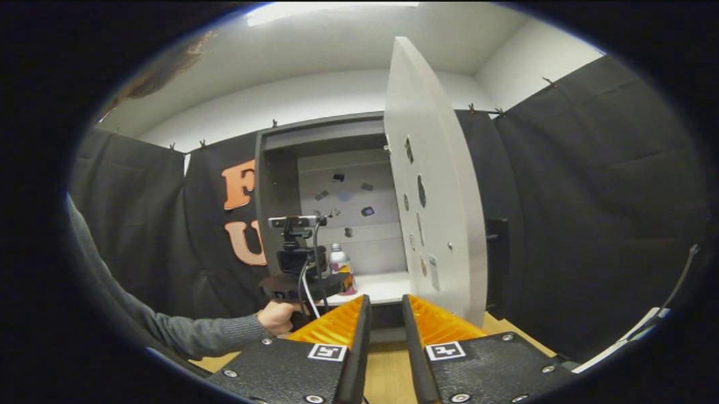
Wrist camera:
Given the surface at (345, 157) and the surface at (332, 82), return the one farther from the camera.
The surface at (332, 82)
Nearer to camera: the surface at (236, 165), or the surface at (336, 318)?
The surface at (336, 318)
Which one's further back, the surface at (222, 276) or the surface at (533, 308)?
The surface at (222, 276)
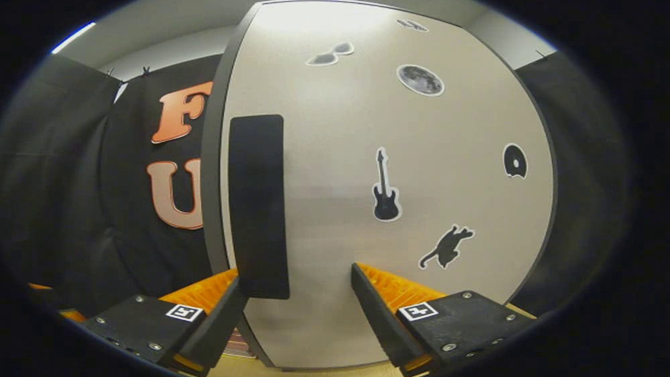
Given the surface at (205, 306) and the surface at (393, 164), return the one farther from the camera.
The surface at (393, 164)
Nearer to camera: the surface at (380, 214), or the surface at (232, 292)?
The surface at (232, 292)
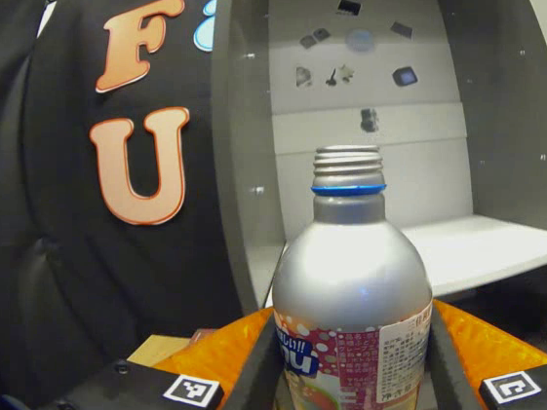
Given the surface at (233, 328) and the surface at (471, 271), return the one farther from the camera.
The surface at (471, 271)
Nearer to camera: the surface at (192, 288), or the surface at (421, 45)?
The surface at (421, 45)
